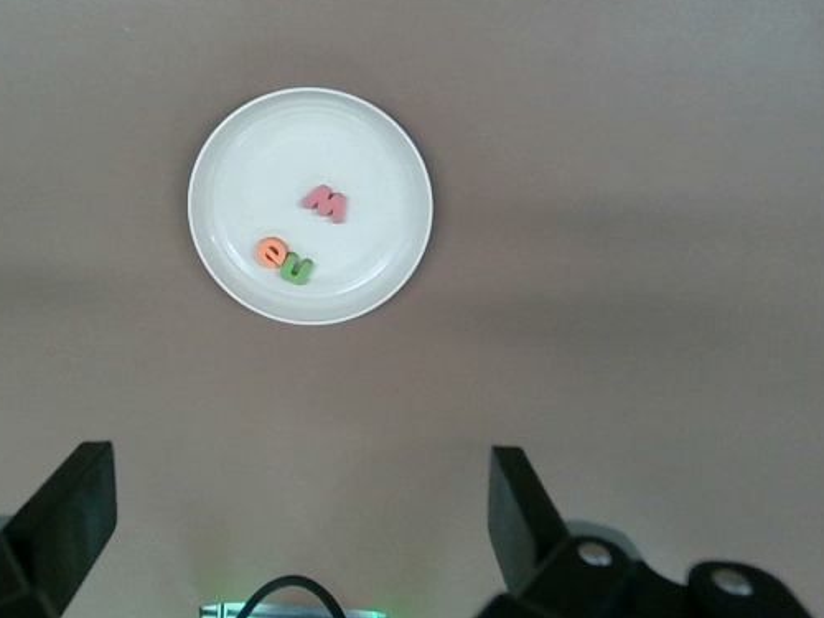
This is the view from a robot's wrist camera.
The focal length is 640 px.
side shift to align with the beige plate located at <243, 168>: left 0.074 m
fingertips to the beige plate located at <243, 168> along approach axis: 0.373 m
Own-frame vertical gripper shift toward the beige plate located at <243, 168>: up
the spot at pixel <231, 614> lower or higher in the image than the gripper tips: lower
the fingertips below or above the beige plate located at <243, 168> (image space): below
